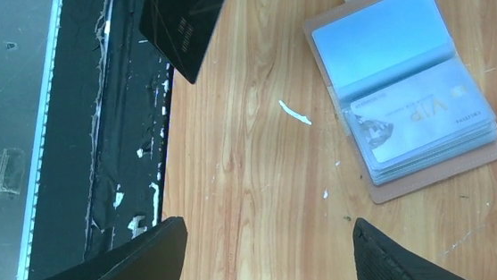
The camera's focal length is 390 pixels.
Operator: lateral offset of the small white scrap near column 304, row 120 from the end effector's fingertips.
(1) left: 2.5 centimeters
(2) right: 2.5 centimeters
Robot: 2
Operator: Ignoring left-right and up-down, how far ahead of the fingers along the approach axis is the small white scrap near column 304, row 120?
(1) 5.7 centimeters
(2) 9.4 centimeters
(3) 15.8 centimeters
(4) 26.3 centimeters
Robot: 3
